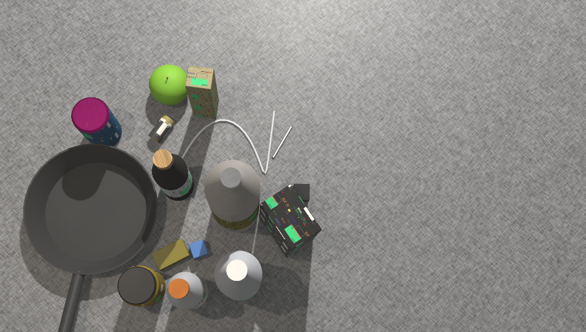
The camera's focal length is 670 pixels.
> Give me the depth of the cube at [198, 249].
1.22 metres
> Range to the box at [288, 220]?
1.10 metres
> The point at [248, 268] vs the point at [29, 234], which is nearer the lens?
the point at [248, 268]
> depth of the point at [182, 243]
1.22 metres
> I want to know how far the point at [231, 112] is from the camera.
1.31 metres
> In three-dimensional space, how far apart are the box at [288, 220] and the cube at [198, 249]?
0.21 metres
